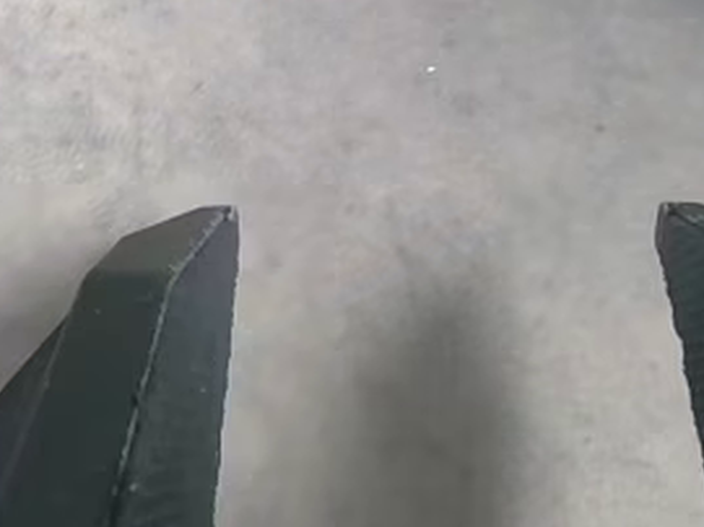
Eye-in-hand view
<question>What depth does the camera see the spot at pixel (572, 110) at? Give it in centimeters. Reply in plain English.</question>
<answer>Looking through the camera, the spot at pixel (572, 110) is about 12.1 cm away.</answer>
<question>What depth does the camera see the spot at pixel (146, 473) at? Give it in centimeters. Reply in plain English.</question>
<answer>Looking through the camera, the spot at pixel (146, 473) is about 7.1 cm away.</answer>
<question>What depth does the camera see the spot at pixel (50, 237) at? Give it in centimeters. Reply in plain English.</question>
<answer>Looking through the camera, the spot at pixel (50, 237) is about 9.2 cm away.</answer>
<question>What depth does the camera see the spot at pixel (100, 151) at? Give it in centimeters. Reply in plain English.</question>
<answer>Looking through the camera, the spot at pixel (100, 151) is about 10.1 cm away.</answer>
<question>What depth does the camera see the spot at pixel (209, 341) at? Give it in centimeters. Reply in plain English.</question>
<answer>Looking through the camera, the spot at pixel (209, 341) is about 10.3 cm away.</answer>
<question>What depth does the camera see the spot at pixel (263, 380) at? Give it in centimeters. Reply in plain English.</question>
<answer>Looking through the camera, the spot at pixel (263, 380) is about 9.0 cm away.</answer>
